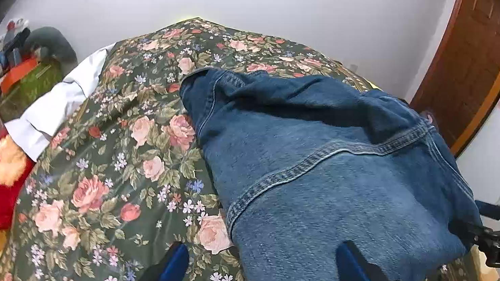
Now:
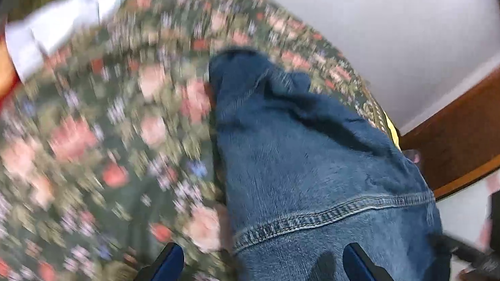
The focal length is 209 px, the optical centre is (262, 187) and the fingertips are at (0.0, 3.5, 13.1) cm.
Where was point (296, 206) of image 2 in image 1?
[267, 170]
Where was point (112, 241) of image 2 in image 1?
[135, 264]
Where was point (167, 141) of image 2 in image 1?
[167, 173]
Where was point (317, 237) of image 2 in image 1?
[291, 188]
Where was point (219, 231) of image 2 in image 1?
[226, 231]
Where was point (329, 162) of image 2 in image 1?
[292, 126]
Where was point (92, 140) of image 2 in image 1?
[106, 190]
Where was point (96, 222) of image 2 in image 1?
[119, 252]
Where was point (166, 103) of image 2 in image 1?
[158, 143]
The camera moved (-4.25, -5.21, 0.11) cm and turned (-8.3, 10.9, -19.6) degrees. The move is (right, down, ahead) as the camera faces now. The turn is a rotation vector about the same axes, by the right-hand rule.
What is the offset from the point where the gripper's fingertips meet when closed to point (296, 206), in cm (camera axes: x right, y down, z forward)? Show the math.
Same point in image 1: (267, 170)
Lens distortion: small
With the camera's turn undone = (267, 170) rotated by (8.3, -10.9, 19.6) degrees = (238, 135)
Disparity in y = 135 - 206 = -71 px
Pixels from centre = 135 - 187 = -52 px
Depth = (focal length × move down - pixels from centre × move ahead) / disparity = (209 × (-5.21) - (-52) × 0.11) / (-71) = (-1088.89 - (-5.72)) / (-71) = -1083.17 / (-71) = 15.3 cm
Right of the camera = (x - centre x) × depth / focal length = (296 - 262) × 15.3 / 209 = 2.5 cm
Down from the camera = (y - centre y) × depth / focal length = (206 - 187) × 15.3 / 209 = 1.4 cm
Offset = (right, down, depth) - fingertips = (2.5, 1.4, 15.3) - (0.0, 3.5, 13.1) = (2.5, -2.1, 2.2) cm
Between the fingers? no
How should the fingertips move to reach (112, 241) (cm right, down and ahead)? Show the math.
Same point in image 1: (135, 264)
Lens distortion: too large to triangulate
Estimated depth ≈ 16.8 cm
Right of the camera ≈ -15.4 cm
Down from the camera ≈ 5.5 cm
Offset = (right, down, depth) - fingertips = (-15.4, 5.5, 16.8) - (0.0, 3.5, 13.1) = (-15.4, 2.0, 3.7) cm
Between the fingers? no
